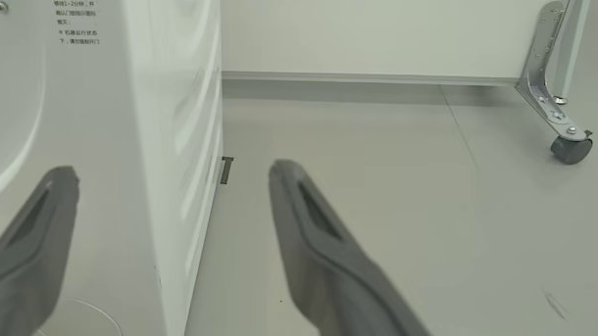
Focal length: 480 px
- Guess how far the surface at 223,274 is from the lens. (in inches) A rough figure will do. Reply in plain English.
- Looking through the camera, the surface at 223,274 is about 27 inches away.
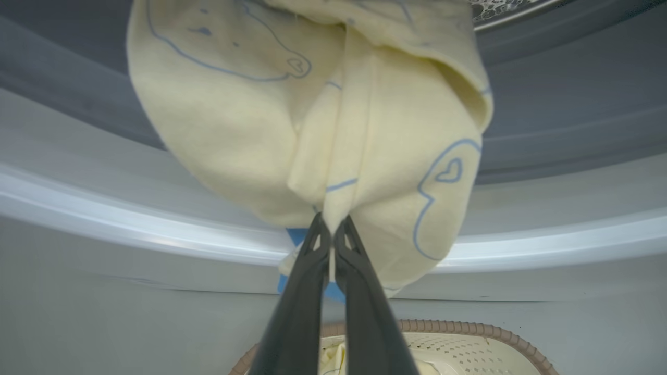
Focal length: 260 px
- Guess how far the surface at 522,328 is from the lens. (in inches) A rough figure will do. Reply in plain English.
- Looking through the camera, the surface at 522,328 is about 14 inches away.
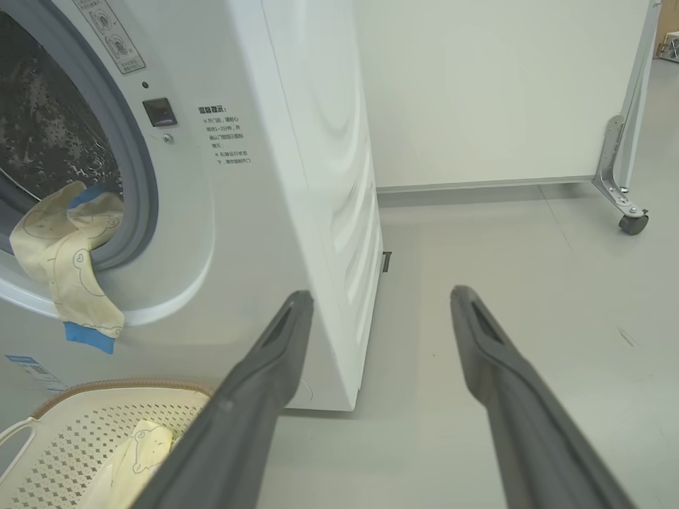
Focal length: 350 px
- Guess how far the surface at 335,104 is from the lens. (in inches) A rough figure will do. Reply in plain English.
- Looking through the camera, the surface at 335,104 is about 18 inches away.
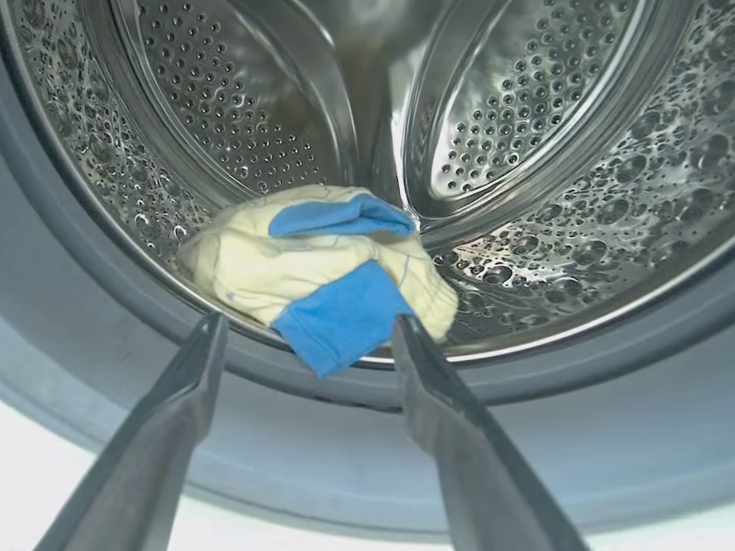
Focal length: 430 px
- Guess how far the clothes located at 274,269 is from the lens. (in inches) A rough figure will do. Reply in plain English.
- Looking through the camera, the clothes located at 274,269 is about 8 inches away.
